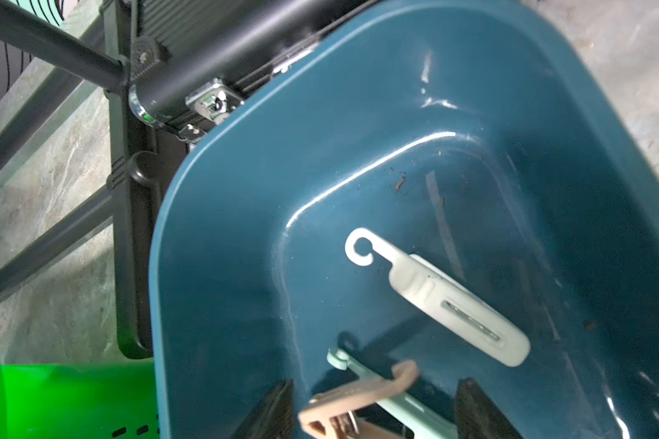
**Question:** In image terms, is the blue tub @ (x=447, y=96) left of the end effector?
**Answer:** No.

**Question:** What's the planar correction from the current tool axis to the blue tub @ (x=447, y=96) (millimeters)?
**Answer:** Right by 32 mm, up by 81 mm.

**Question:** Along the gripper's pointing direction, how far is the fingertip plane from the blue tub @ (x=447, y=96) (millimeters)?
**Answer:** 68 mm.

